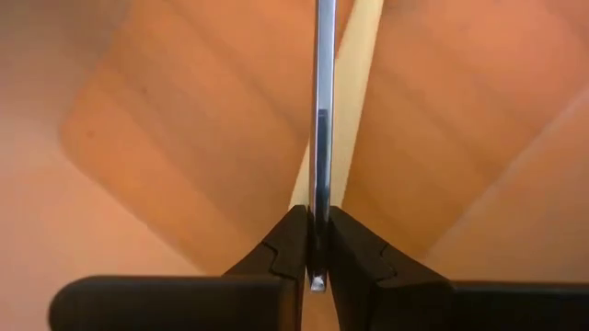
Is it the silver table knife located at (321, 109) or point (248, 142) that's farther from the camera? point (248, 142)
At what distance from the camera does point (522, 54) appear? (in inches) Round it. about 4 in
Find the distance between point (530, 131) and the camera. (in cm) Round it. about 11 cm
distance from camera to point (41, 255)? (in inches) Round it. about 6 in
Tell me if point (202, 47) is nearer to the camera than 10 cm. no
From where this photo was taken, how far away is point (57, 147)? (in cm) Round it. about 14 cm
